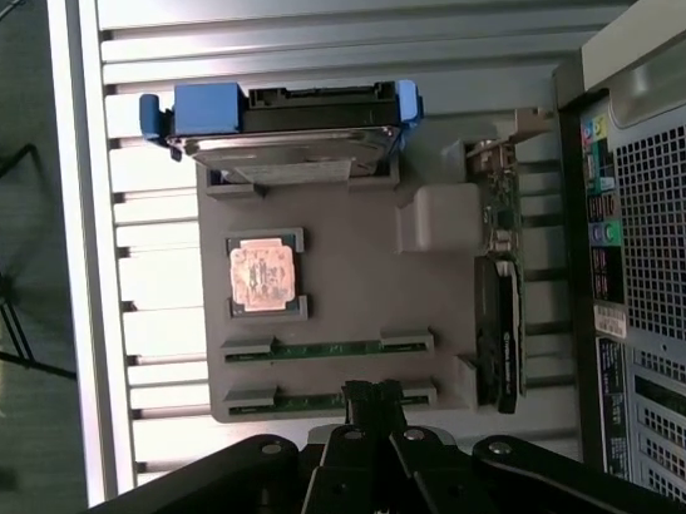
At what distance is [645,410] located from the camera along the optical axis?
0.33 m

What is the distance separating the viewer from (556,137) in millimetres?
358

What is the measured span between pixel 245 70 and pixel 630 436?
38.2 cm

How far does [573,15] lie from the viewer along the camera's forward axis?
0.36 m

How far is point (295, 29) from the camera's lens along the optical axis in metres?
0.36

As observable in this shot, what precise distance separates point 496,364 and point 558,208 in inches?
5.47

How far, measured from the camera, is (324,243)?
354 millimetres

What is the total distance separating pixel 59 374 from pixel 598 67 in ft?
3.99

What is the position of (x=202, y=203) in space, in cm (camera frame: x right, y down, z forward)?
(-10.1, -3.8, 35.5)

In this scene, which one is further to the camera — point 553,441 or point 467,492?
point 553,441

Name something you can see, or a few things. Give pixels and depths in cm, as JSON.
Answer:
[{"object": "ram", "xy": [329, 346], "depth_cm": 34.9}]

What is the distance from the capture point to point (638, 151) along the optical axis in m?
0.28

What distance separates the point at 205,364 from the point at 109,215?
0.427 ft

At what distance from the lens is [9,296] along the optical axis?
3.933 ft

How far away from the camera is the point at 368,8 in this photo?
0.36 m

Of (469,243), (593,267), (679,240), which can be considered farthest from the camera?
(593,267)

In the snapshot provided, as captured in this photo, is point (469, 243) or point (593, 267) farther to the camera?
point (593, 267)

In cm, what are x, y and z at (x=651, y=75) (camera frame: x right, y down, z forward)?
(17.0, -10.0, 26.6)
